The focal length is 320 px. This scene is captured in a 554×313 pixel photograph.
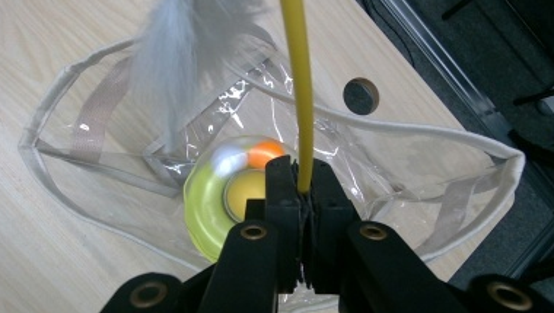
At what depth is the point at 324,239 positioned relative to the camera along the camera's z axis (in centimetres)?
7.9

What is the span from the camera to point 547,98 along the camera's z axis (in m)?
1.173

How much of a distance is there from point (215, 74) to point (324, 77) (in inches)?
5.36

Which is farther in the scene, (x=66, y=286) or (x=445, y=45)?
(x=445, y=45)

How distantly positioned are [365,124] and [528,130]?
4.336ft

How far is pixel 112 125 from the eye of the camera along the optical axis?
13.77 inches

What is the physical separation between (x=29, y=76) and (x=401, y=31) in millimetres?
1129

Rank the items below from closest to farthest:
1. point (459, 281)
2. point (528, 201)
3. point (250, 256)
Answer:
point (250, 256) → point (459, 281) → point (528, 201)

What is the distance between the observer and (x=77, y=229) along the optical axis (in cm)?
33.1

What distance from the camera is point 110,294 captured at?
1.084 ft

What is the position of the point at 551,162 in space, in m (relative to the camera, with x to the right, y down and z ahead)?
(0.926, 0.020, 1.089)

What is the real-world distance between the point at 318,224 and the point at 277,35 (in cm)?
35.1

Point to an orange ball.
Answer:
[267, 153]

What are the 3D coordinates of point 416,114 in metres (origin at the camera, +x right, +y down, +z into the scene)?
(0.183, -0.056, 0.423)

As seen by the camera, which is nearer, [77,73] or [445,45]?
[77,73]

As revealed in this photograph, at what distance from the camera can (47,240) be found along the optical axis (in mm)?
325

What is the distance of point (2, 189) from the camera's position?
0.322 m

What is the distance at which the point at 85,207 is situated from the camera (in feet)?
1.100

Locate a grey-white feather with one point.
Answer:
(172, 54)
